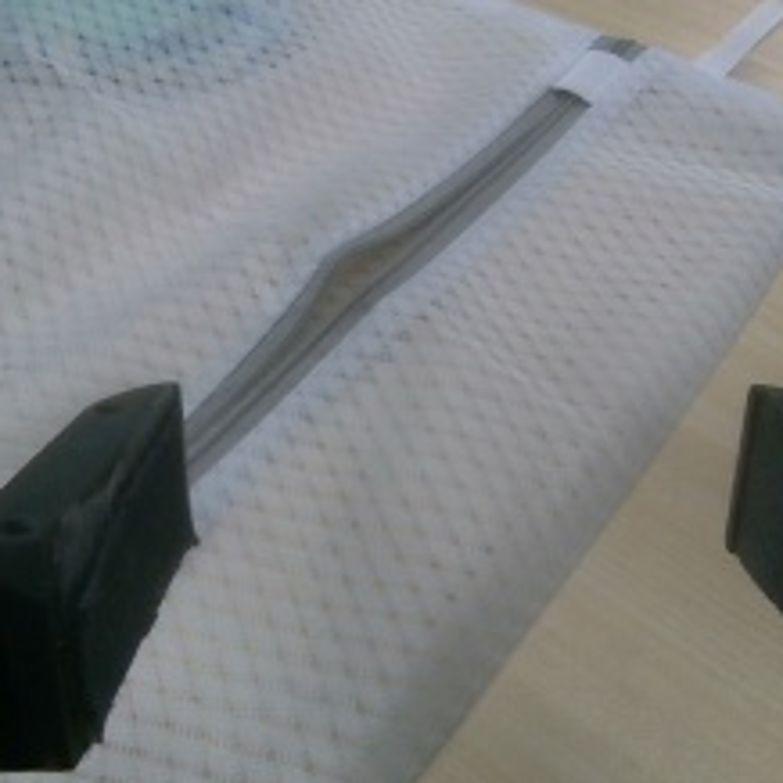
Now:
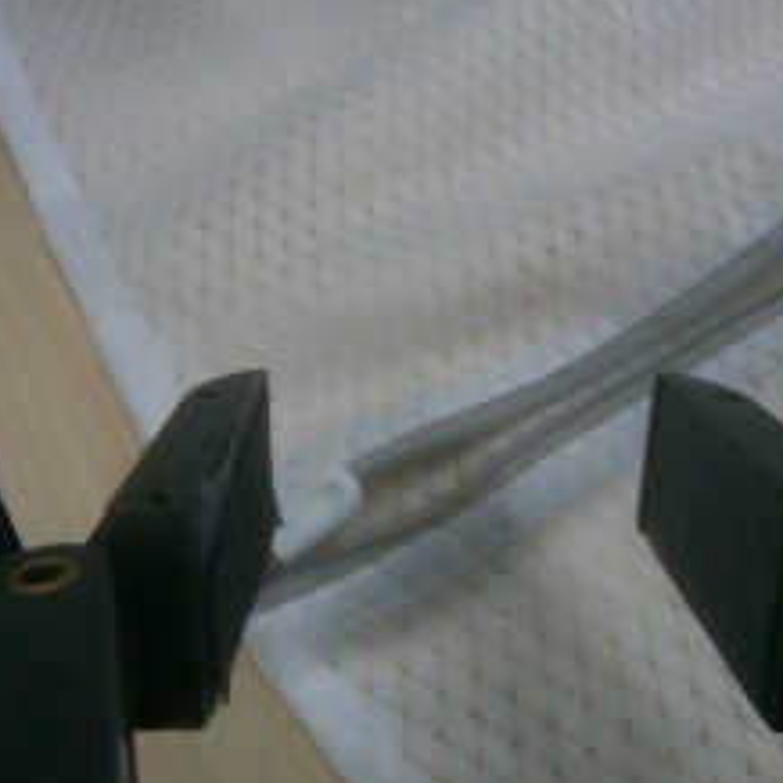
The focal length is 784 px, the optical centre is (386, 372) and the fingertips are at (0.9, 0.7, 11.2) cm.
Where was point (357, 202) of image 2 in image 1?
out of view
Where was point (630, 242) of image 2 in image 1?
[183, 333]
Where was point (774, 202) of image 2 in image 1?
[294, 273]
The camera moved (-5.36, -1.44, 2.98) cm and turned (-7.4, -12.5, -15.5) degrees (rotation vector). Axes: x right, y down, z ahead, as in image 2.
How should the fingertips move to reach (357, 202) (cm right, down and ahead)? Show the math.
Match in image 1: out of view, so can't triangulate
Depth ≈ 18.3 cm
Right of the camera = (x - centre x) × depth / focal length = (357 - 386) × 18.3 / 784 = -0.7 cm
Down from the camera = (y - centre y) × depth / focal length = (202 - 372) × 18.3 / 784 = -4.0 cm
From the fingertips = (right, down, depth) - fingertips = (-0.7, -4.0, 18.3) - (0.9, 0.7, 11.2) = (-1.6, -4.7, 7.1) cm
If I closed now, would that point be between the fingertips? no
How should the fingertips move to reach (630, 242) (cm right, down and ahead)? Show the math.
Match in image 1: (183, 333)
Lens distortion: small
With the camera's turn undone = (183, 333) rotated by (7.4, 12.5, 15.5) degrees = (386, 204)
Parallax in x = 386 - 630 = -244 px
Pixels from centre = 386 - 386 = 0 px
Depth = (focal length × move right - pixels from centre × move ahead) / parallax = (784 × (-5.36) - 0 × 2.98) / (-244) = (-4202.24 - 0) / (-244) = -4202.24 / (-244) = 17.2 cm
Right of the camera = (x - centre x) × depth / focal length = (630 - 386) × 17.2 / 784 = 5.4 cm
Down from the camera = (y - centre y) × depth / focal length = (242 - 372) × 17.2 / 784 = -2.9 cm
From the fingertips = (right, down, depth) - fingertips = (5.4, -2.9, 17.2) - (0.9, 0.7, 11.2) = (4.5, -3.6, 6.0) cm
If I closed now, would that point be between the fingertips? no
